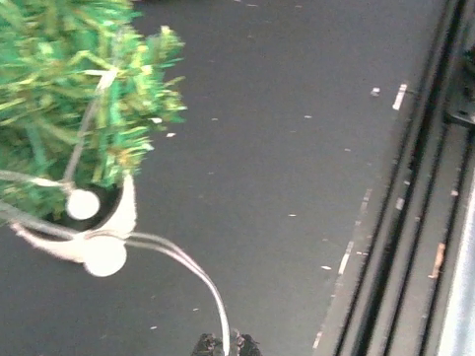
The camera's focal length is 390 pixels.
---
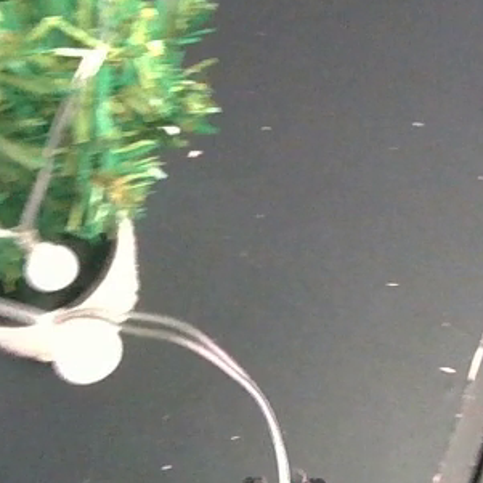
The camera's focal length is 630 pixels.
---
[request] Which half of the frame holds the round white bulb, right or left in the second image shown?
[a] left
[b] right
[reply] a
